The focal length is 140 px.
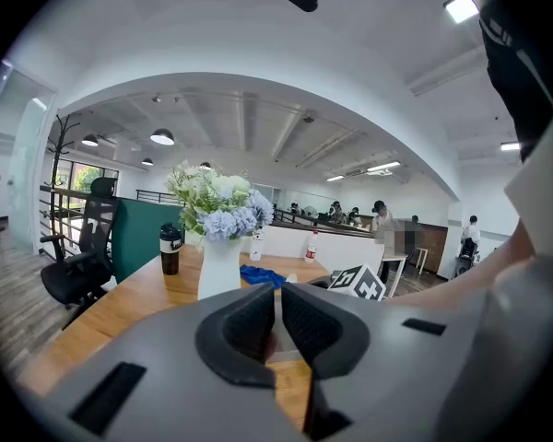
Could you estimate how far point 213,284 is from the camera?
22.0 cm

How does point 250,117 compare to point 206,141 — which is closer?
point 250,117

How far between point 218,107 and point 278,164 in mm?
3112

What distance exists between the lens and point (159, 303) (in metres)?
0.314

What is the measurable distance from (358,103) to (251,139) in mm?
3971

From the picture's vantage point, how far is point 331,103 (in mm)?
987

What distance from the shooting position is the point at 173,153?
4.356m

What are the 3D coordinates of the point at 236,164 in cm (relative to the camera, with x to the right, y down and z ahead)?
(-156.7, -222.1, 506.8)

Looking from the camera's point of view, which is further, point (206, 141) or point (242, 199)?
point (206, 141)

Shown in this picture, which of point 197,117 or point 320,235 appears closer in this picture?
point 320,235

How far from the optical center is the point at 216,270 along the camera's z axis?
0.220 meters

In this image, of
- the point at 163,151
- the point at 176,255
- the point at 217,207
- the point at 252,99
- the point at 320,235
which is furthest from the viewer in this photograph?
the point at 163,151

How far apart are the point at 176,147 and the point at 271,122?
13.040 ft

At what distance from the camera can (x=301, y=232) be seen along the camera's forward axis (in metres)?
0.980

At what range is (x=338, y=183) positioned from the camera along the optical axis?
566.2 centimetres

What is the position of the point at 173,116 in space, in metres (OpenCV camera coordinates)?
(-2.834, -2.882, 2.710)

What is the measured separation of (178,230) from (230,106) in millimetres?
3583

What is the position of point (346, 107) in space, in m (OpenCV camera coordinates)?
(0.656, -1.054, 0.991)

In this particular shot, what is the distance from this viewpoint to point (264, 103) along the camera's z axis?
2509mm

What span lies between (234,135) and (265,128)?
119.8 cm

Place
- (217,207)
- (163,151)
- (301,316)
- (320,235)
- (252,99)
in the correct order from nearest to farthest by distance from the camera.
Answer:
(301,316) < (217,207) < (320,235) < (252,99) < (163,151)

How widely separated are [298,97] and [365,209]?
4901 millimetres

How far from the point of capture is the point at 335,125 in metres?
2.781
